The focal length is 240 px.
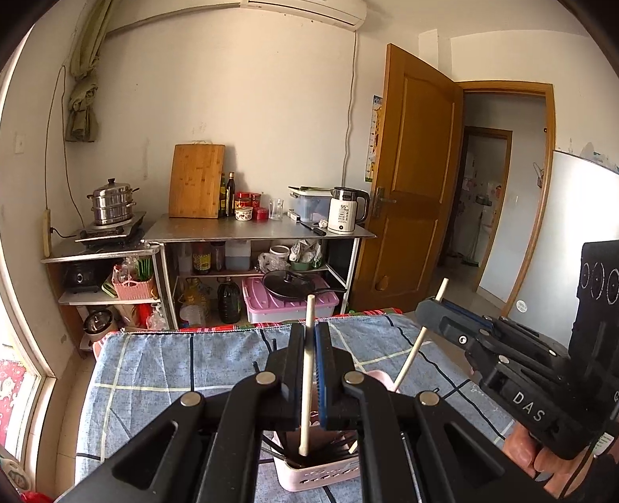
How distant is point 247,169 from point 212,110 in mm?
448

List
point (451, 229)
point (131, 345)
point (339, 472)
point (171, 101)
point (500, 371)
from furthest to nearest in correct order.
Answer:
1. point (451, 229)
2. point (171, 101)
3. point (131, 345)
4. point (339, 472)
5. point (500, 371)

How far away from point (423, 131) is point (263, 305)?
4.802ft

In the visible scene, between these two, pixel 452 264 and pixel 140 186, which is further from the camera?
pixel 452 264

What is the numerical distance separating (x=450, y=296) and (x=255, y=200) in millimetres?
2179

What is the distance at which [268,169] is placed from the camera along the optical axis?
4.712ft

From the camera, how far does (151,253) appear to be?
0.899m

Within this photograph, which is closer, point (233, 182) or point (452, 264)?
point (233, 182)

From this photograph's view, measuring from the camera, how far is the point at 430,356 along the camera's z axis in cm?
47.5

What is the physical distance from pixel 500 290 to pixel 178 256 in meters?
3.110

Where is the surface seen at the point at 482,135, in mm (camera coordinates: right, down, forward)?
(2184, -1514, 2242)

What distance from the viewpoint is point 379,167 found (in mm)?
1310

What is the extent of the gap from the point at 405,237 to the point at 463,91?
4.335ft

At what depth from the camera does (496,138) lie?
83.12 inches

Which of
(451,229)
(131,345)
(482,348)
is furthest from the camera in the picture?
(451,229)

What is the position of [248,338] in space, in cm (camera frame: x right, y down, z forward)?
(-13.0, 18.4, 48.3)

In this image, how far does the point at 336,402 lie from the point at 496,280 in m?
3.044

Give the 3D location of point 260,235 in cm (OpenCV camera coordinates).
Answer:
(-23.0, -7.5, 113.4)

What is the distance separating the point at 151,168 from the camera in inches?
45.77

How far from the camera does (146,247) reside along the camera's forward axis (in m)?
0.897

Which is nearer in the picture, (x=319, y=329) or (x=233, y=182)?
(x=319, y=329)

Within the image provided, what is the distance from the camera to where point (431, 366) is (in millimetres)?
445

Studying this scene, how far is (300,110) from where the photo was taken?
136.4cm
